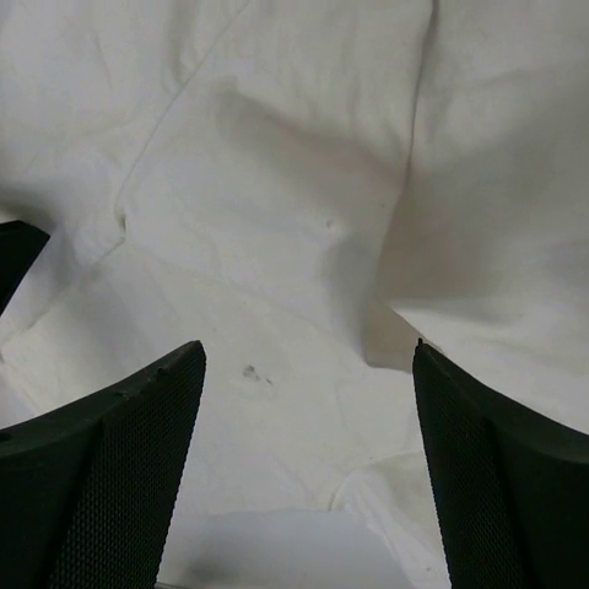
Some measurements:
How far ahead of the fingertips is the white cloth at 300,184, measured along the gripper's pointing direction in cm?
Approximately 8.6 cm.

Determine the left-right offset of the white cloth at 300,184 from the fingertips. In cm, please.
I'd say 0.6 cm left.

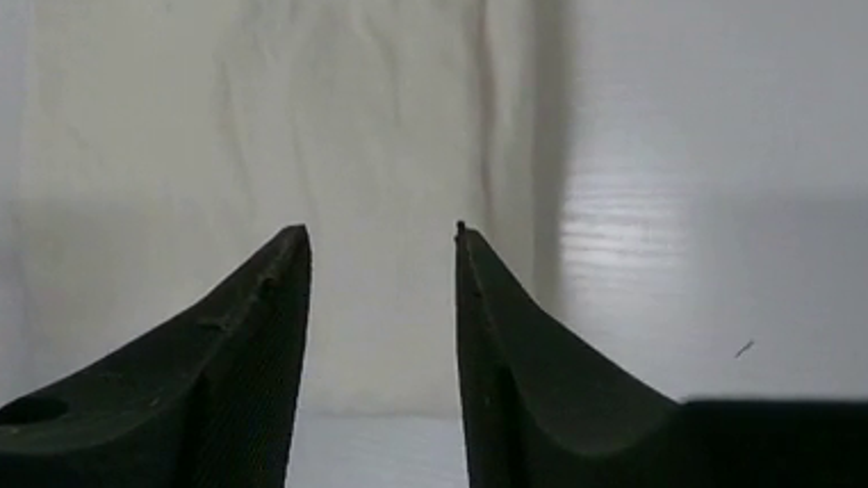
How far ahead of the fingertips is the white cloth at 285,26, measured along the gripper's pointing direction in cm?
Approximately 16.8 cm.

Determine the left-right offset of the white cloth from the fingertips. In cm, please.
I'd say 4.4 cm left.

